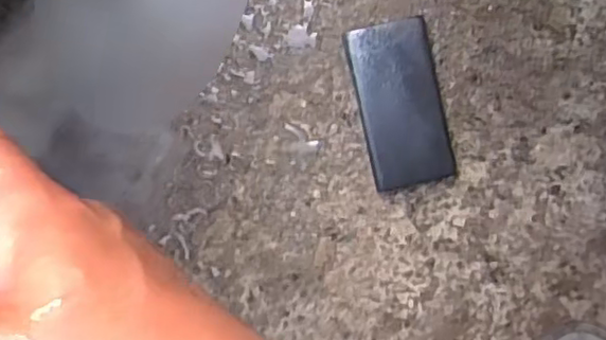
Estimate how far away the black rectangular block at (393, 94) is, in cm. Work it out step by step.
Opposite edges: (381, 23), (417, 186)
Physical span ≈ 13.4 cm
Span in pixels = sqrt((417 - 381)^2 + (186 - 23)^2) = 167 px
Focal length ≈ 660 px
Distance = focal length * physical span / span in pixels = 660 * 13.4 / 167 = 53.0 cm
